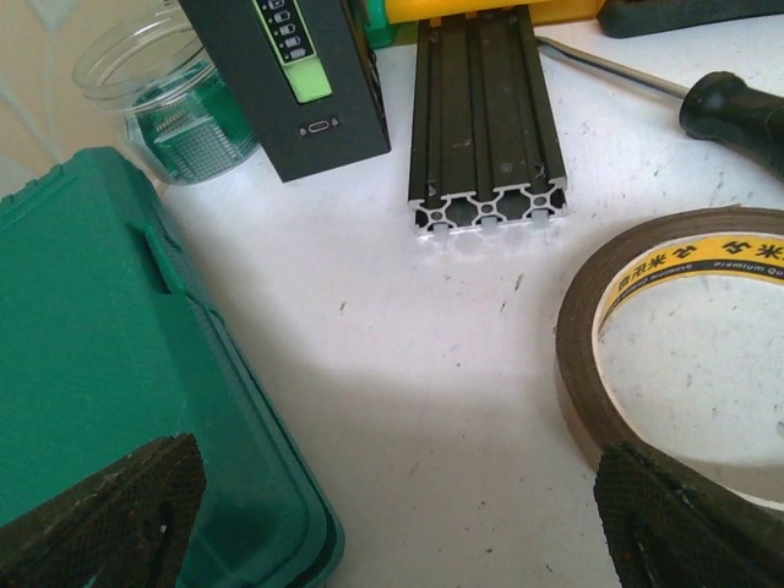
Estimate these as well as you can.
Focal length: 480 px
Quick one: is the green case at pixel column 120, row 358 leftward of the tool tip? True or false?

true

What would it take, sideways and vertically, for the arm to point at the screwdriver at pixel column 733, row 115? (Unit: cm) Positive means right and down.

[12.0, -5.8]

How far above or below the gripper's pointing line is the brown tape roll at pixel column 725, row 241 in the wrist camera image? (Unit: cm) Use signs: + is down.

-2.5

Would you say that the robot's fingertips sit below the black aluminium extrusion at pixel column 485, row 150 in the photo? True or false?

true

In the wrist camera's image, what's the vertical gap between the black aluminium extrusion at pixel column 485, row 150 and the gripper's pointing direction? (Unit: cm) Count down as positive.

-4.2

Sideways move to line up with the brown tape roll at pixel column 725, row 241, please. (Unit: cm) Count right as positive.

9.8

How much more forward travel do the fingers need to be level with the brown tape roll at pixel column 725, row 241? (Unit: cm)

6.8

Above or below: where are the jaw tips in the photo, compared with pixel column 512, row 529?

above

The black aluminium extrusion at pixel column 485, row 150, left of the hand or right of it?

right

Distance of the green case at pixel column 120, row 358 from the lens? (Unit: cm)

14.3

